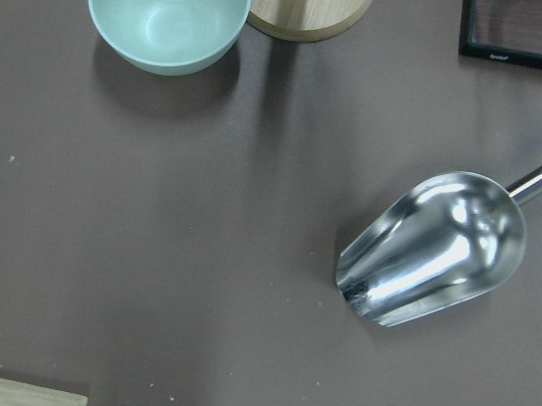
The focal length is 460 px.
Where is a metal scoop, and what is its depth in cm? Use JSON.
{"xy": [447, 243], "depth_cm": 36.5}
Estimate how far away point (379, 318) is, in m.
0.368
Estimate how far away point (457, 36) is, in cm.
43.6
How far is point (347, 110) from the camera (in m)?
0.419
